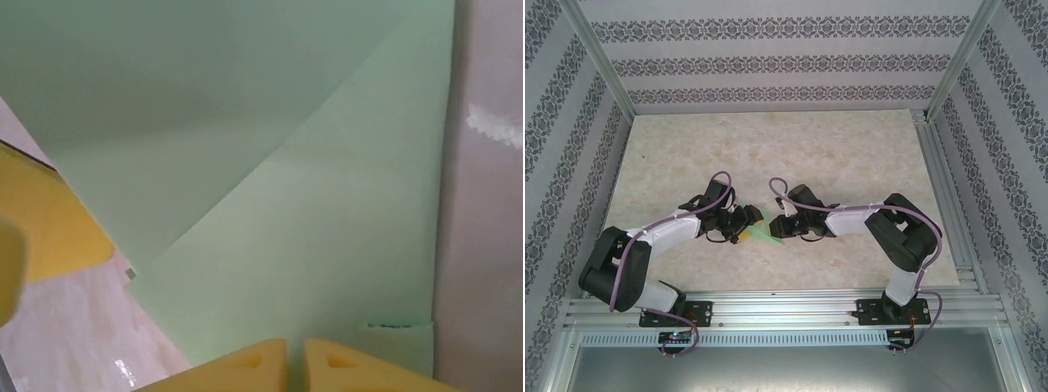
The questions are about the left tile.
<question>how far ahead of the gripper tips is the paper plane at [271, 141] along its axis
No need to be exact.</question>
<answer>~0.04 meters</answer>
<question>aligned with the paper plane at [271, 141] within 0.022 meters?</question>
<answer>nope</answer>
